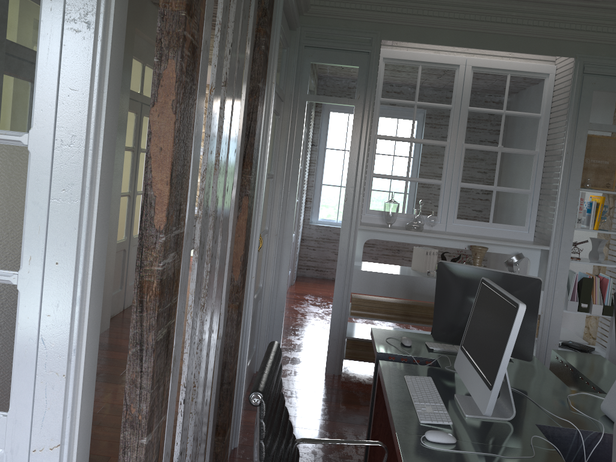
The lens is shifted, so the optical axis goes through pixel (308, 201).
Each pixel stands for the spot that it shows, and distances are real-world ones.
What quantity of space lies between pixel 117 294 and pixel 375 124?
116 inches

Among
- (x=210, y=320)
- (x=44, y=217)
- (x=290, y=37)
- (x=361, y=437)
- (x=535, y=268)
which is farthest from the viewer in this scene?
(x=535, y=268)

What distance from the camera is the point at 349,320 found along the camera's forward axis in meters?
5.88

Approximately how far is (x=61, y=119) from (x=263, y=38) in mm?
1223

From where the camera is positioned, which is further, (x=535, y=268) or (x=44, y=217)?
(x=535, y=268)

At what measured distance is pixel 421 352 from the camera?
271 centimetres

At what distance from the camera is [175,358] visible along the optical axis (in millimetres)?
1724

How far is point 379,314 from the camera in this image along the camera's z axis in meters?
4.22

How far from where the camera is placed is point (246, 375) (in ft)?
12.0

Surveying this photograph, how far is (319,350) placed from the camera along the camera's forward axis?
188 inches

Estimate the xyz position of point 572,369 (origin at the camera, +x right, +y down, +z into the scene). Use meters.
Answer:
(1.37, 0.87, 2.76)

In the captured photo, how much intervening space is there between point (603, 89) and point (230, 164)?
3.19m

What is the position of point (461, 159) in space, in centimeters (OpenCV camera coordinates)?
(128, -35, 446)

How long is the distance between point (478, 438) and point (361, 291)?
2386 mm

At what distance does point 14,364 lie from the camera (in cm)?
166

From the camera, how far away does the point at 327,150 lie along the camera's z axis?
807 cm

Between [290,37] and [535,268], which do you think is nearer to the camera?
[290,37]

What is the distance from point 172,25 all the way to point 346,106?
683 cm

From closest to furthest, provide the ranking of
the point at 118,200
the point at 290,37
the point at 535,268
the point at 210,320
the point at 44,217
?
1. the point at 44,217
2. the point at 210,320
3. the point at 290,37
4. the point at 535,268
5. the point at 118,200

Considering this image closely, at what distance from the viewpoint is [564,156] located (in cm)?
408

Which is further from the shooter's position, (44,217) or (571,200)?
(571,200)

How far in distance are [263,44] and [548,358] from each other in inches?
130

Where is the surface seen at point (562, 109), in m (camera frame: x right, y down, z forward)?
(1.99, -0.72, 4.16)
